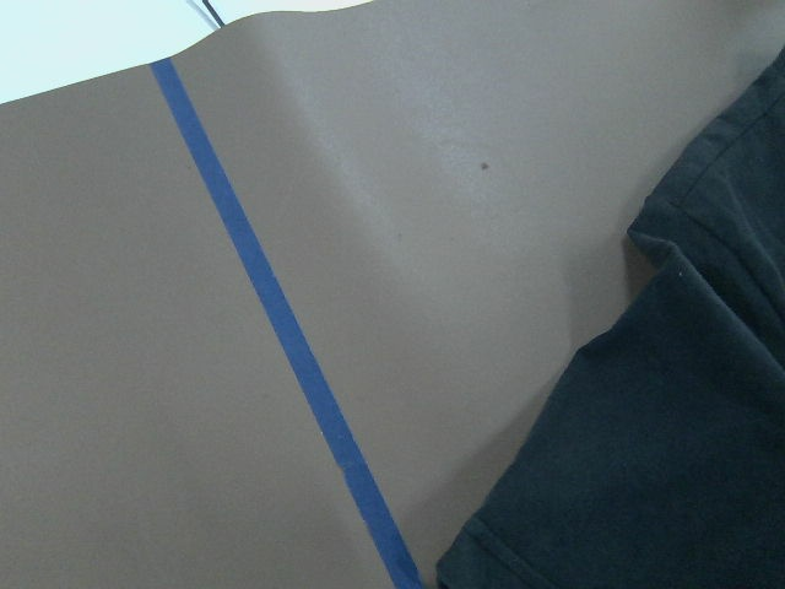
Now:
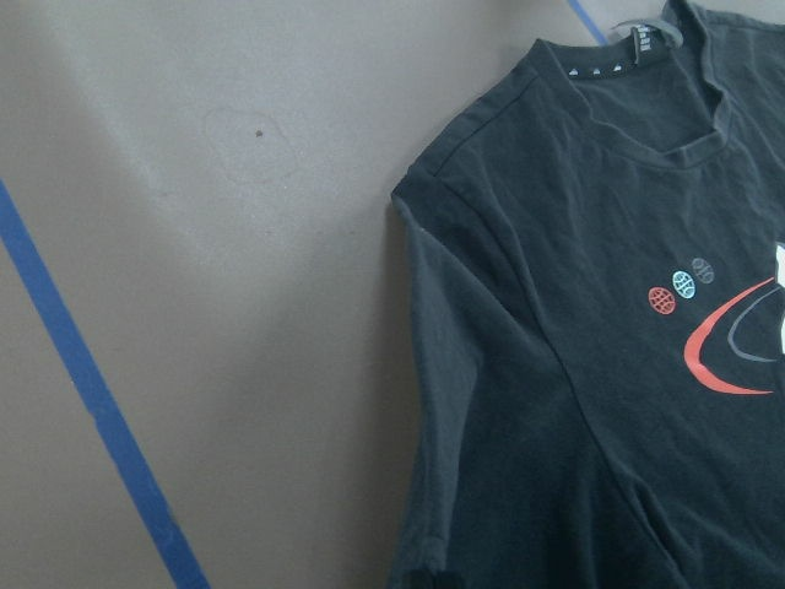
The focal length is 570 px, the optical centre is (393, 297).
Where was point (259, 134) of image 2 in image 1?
[484, 167]
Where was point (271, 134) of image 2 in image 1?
[497, 166]
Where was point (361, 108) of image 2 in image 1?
[588, 133]
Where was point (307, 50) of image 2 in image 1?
[528, 74]
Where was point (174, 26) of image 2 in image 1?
[397, 58]
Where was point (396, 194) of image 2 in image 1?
[635, 230]
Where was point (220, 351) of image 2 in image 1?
[460, 403]
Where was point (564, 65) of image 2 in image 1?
out of view
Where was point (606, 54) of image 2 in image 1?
out of view
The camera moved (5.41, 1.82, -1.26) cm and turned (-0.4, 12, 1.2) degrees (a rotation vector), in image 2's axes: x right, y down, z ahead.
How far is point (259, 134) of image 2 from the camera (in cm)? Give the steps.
Match in image 1: (484, 167)
Lens distortion: small
Without the rotation = (484, 167) rotated by (0.4, -12, -1.2) degrees = (361, 164)
Shift in x = 361 − 259 = 102 px
Pixels from centre = 361 − 393 = -32 px
Depth = (focal length × move right − pixels from centre × move ahead) / shift = (570 × 5.41 − (-32) × (-1.26)) / 102 = (3083.7 − 40.32) / 102 = 3043.38 / 102 = 29.8 cm
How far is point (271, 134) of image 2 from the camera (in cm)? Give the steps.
Match in image 1: (497, 166)
Lens distortion: small
Without the rotation = (497, 166) rotated by (0.4, -12, -1.2) degrees = (374, 163)
Shift in x = 374 − 271 = 103 px
Pixels from centre = 374 − 393 = -19 px
Depth = (focal length × move right − pixels from centre × move ahead) / shift = (570 × 5.41 − (-19) × (-1.26)) / 103 = (3083.7 − 23.94) / 103 = 3059.76 / 103 = 29.7 cm
